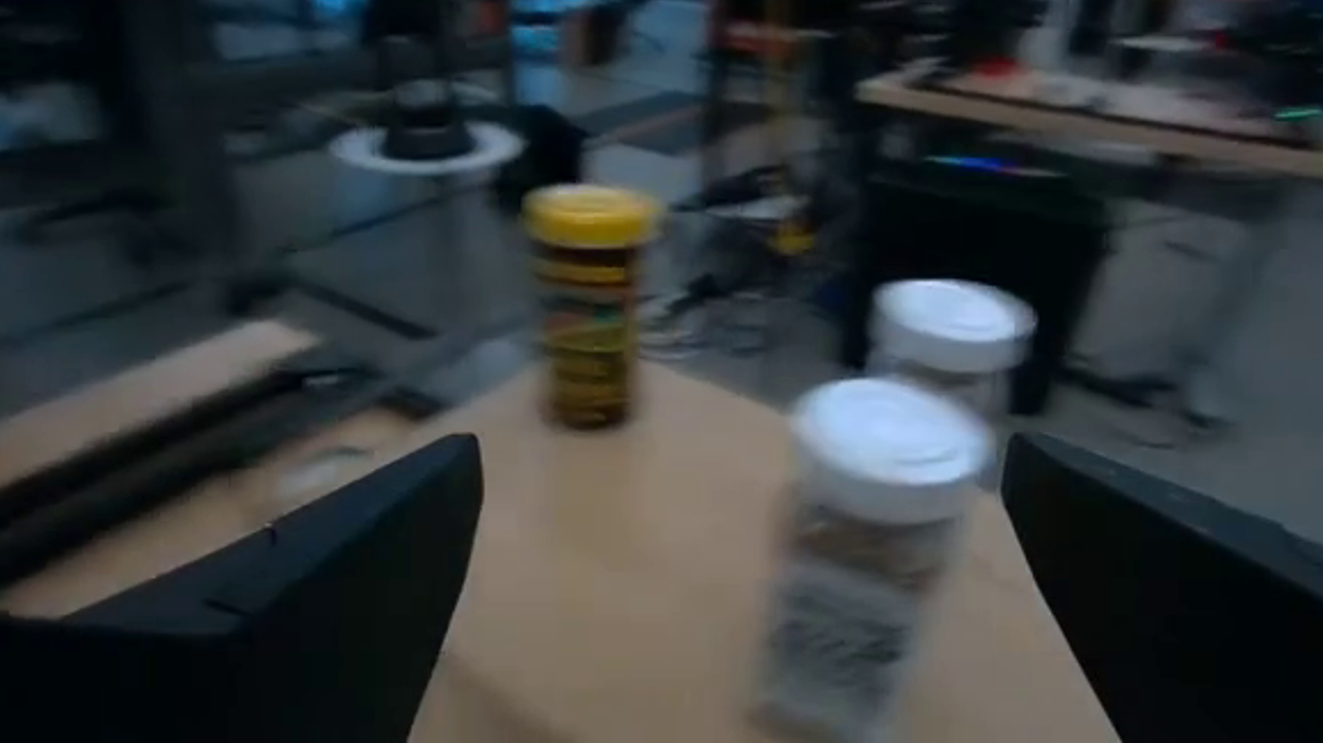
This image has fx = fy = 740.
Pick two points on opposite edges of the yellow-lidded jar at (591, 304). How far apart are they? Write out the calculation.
True span ≈ 10.9 cm
Opposite edges: (591, 186), (591, 426)
Apparent span = 426 - 186 = 240 px
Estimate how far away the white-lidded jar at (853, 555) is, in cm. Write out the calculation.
True span ≈ 4.3 cm
Opposite edges: (784, 530), (936, 587)
Apparent span = sqrt((936 - 784)^2 + (587 - 530)^2) = 162 px
Distance = focal length * true span / apparent span = 740 * 4.3 / 162 = 19.6 cm
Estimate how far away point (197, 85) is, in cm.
226.8
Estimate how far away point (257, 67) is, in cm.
235.3
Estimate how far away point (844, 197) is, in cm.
263.7
